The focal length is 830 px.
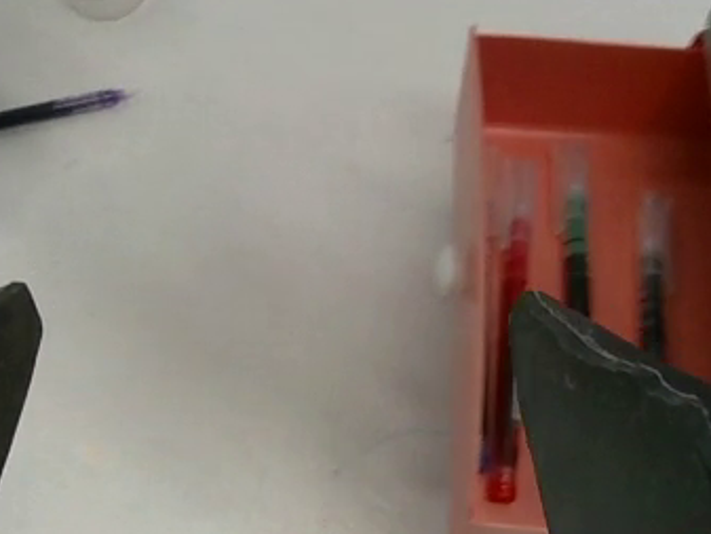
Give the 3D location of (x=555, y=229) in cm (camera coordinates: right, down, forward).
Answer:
(8.2, -1.6, 34.6)

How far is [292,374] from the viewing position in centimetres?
39.7

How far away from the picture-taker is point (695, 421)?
0.091 meters

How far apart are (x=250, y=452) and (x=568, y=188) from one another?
18.3cm

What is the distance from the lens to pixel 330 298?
0.415 metres

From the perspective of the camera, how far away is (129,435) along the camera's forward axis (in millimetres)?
380

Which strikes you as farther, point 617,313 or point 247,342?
point 247,342

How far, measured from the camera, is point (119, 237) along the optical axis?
42.3 centimetres

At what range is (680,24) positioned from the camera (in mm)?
506

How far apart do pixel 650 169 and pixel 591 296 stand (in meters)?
0.070

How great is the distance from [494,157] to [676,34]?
0.216m

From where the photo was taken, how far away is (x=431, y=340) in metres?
0.408

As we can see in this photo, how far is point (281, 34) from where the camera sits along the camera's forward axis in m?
0.487

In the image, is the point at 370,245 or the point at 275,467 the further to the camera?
the point at 370,245

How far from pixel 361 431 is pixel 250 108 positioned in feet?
0.631

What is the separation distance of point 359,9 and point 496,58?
19.1cm

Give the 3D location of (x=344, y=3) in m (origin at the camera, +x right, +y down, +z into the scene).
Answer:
(-0.007, -0.162, 0.500)

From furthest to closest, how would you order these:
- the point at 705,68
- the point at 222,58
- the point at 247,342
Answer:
the point at 222,58, the point at 247,342, the point at 705,68

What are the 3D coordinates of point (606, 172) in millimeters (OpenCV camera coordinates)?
(108, -41, 360)

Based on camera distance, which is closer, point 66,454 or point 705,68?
point 705,68

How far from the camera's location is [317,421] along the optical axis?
1.273 feet

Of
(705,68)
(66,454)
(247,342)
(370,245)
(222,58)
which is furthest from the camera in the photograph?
(222,58)

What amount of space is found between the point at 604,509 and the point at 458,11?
1.429ft
